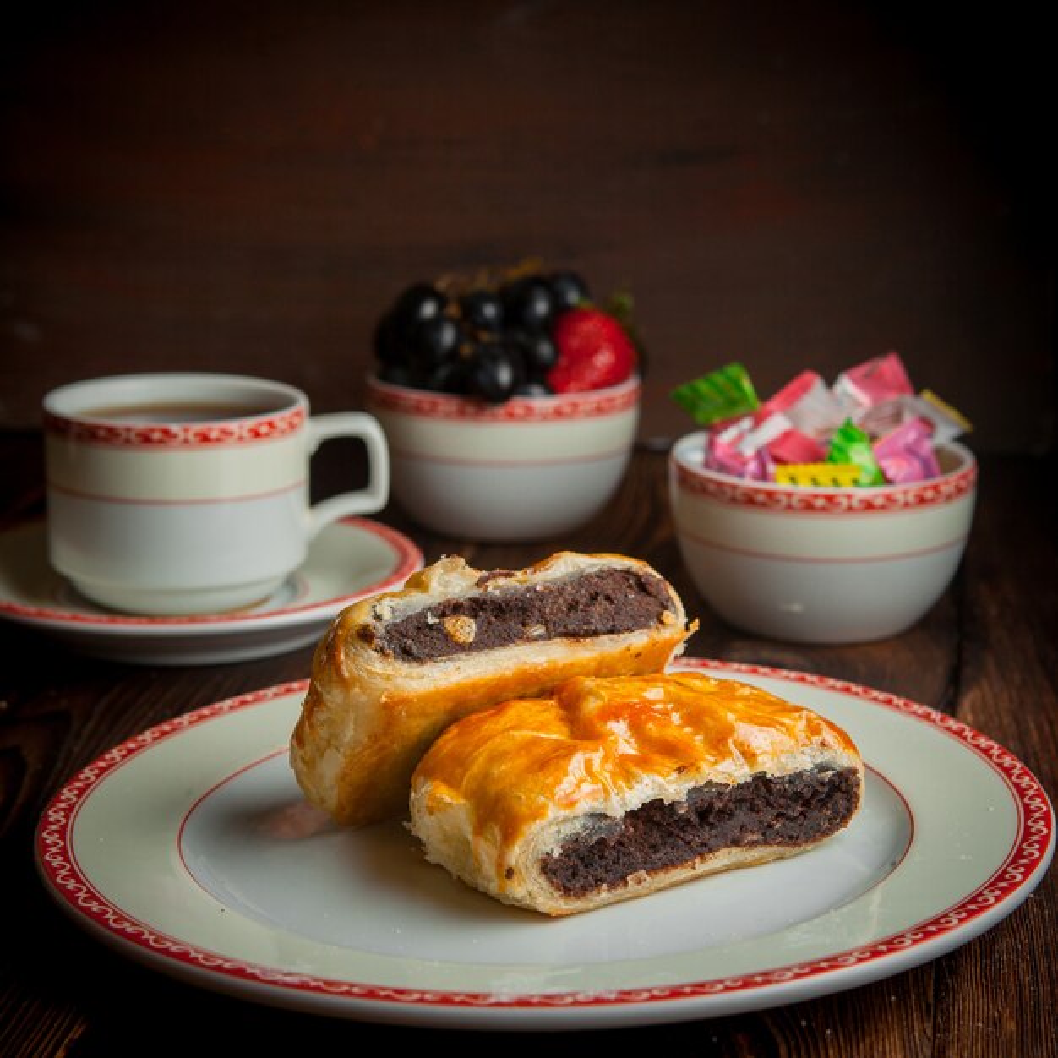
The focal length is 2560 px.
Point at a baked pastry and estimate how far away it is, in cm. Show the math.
Position in the image: (627, 790)
Edges: (411, 813), (861, 763)
Span in the image = √((861 - 411)² + (813 - 763)²) = 453 px
Real span ≈ 10.9 cm
Distance = focal length · real span / span in the image = 2560 · 10.9 / 453 = 61.6 cm
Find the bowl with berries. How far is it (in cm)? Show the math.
Position in the image: (506, 403)
Edges: (496, 538), (519, 267)
Span in the image = √((519 - 496)² + (538 - 267)²) = 272 px
Real span ≈ 9.7 cm
Distance = focal length · real span / span in the image = 2560 · 9.7 / 272 = 91.3 cm
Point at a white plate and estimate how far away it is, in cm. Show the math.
Position in the image: (494, 965)
Edges: (46, 881), (1043, 872)
Span in the image = √((1043 - 46)² + (881 - 872)²) = 997 px
Real span ≈ 23.7 cm
Distance = focal length · real span / span in the image = 2560 · 23.7 / 997 = 60.9 cm
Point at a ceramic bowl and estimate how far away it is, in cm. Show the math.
Position in the image: (820, 548)
Edges: (678, 538), (962, 551)
Span in the image = √((962 - 678)² + (551 - 538)²) = 284 px
Real span ≈ 8.9 cm
Distance = focal length · real span / span in the image = 2560 · 8.9 / 284 = 80.2 cm
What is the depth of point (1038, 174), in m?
1.005
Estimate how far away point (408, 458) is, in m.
0.911
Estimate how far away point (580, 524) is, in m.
0.930
